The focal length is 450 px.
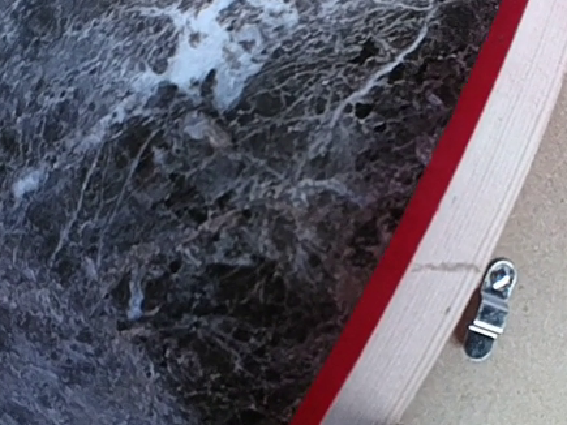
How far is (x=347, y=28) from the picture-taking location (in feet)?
0.33

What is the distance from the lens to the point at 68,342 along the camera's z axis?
10.2 cm

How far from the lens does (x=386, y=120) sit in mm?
101

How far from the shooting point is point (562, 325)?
9.5 cm

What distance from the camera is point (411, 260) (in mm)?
83

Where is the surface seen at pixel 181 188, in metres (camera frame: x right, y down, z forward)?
(-0.023, -0.005, 0.101)

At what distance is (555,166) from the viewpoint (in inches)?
3.68

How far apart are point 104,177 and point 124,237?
0.01 metres

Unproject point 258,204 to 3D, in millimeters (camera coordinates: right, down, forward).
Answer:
(-6, -2, 102)

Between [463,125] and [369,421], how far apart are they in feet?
0.21

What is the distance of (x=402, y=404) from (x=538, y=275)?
46 millimetres

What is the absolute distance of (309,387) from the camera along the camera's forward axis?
10.4cm

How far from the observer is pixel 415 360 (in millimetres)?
82

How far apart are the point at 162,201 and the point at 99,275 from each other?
0.96 inches

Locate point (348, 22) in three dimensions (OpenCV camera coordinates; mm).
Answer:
(15, -45, 99)

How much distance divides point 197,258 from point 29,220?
0.148 ft

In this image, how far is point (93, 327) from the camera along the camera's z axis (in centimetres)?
10.2

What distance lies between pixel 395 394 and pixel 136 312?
0.06 m
